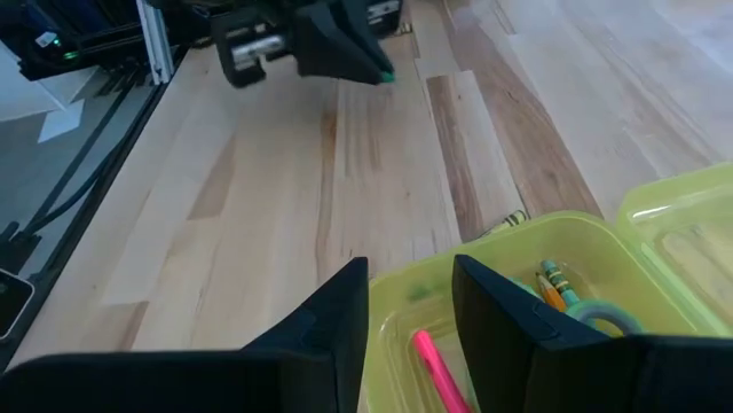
Q1. Teleop here — fingers closer to the pink marker at (441, 371) or the green scissors handle at (591, 312)?
A1. the pink marker

